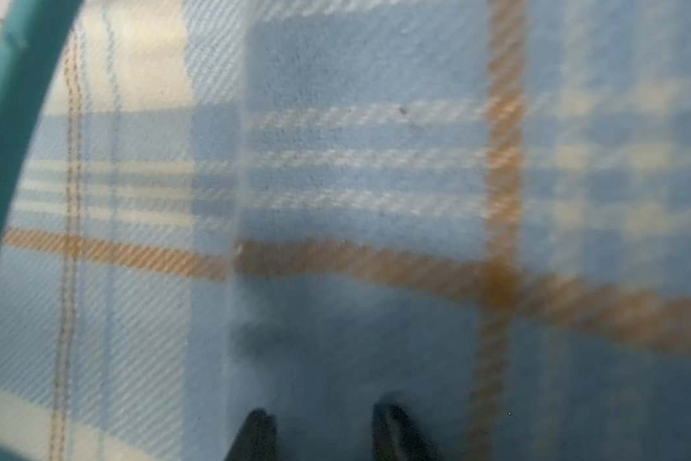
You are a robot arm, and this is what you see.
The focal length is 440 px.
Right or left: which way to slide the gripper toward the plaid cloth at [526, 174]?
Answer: right
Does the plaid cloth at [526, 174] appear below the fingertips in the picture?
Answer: no
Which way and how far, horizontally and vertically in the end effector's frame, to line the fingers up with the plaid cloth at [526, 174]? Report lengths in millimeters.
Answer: right 38 millimeters, up 52 millimeters
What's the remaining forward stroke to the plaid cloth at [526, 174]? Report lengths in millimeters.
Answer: roughly 9 millimeters
